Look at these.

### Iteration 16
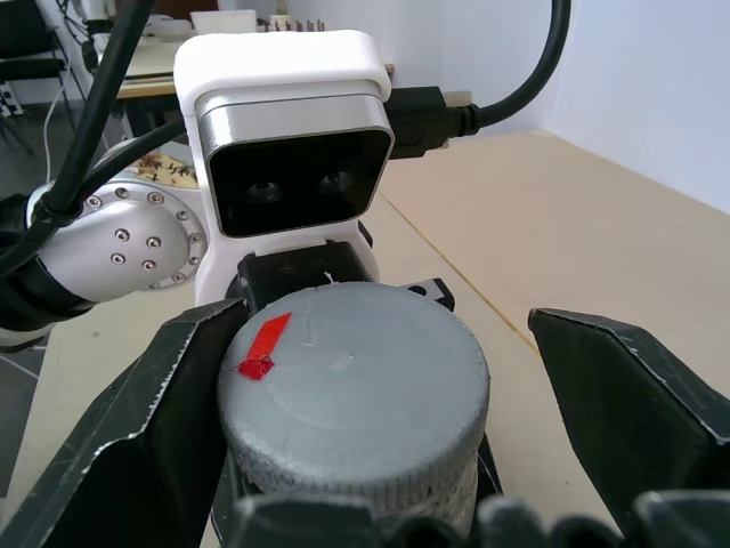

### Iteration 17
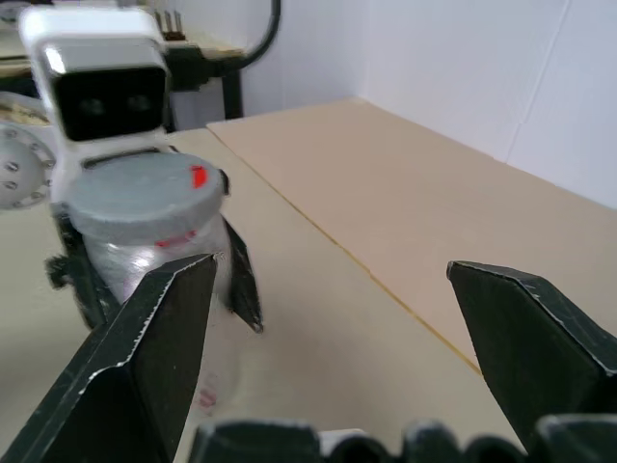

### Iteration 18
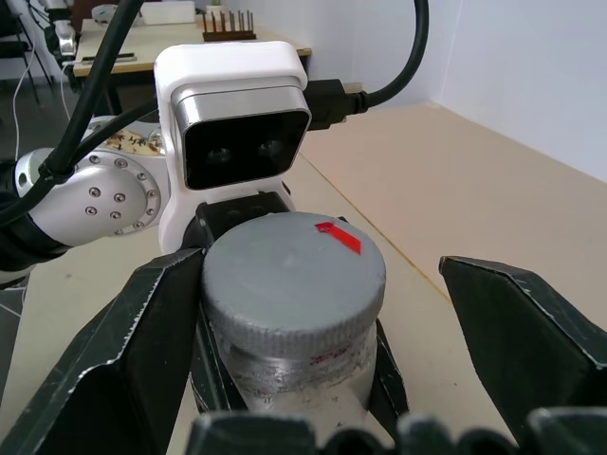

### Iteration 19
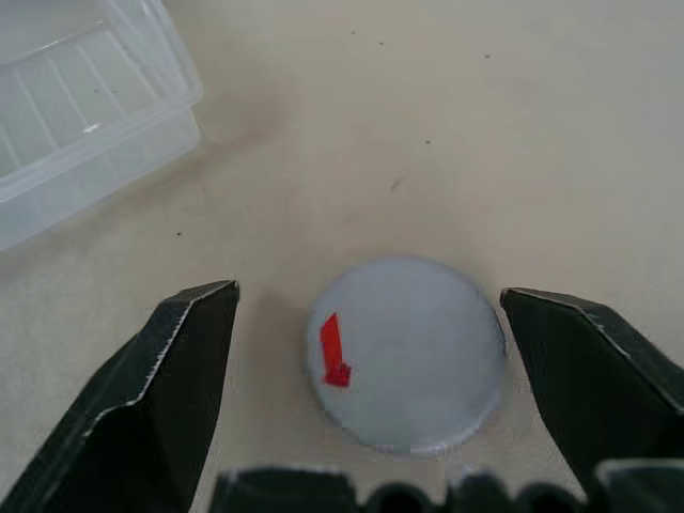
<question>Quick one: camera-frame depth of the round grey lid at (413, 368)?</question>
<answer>3.8 inches.</answer>
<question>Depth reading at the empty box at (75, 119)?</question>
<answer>6.2 inches.</answer>
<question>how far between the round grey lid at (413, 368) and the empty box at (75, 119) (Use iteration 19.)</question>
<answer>5.9 inches.</answer>
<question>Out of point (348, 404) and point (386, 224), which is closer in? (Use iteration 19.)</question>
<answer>Point (348, 404).</answer>
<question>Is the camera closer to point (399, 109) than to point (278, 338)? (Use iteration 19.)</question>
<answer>No.</answer>
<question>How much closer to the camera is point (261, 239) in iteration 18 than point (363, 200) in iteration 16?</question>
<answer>0.8 inches.</answer>
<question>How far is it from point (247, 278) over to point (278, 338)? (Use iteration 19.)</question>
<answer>0.9 inches.</answer>
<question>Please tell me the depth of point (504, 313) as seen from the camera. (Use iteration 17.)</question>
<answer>3.0 inches.</answer>
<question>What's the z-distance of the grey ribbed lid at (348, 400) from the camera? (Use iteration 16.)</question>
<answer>2.9 inches.</answer>
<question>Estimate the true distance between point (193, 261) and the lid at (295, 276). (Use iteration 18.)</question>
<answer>1.0 inches.</answer>
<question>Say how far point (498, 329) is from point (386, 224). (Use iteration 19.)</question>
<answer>1.7 inches.</answer>
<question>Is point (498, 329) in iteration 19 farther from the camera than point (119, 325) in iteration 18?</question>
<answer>Yes.</answer>
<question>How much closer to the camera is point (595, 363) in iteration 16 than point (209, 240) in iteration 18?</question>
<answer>2.3 inches.</answer>
